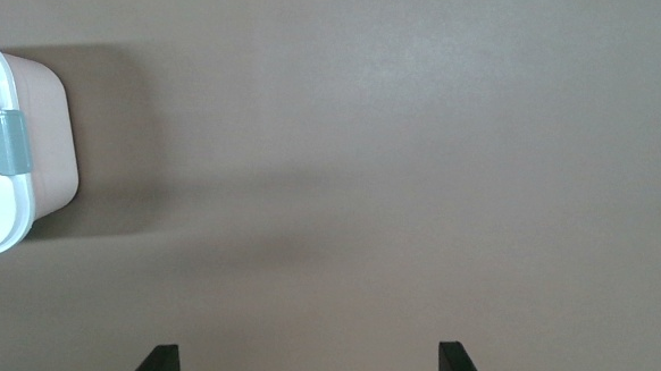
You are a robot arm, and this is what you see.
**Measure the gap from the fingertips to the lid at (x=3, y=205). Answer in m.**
0.438 m.

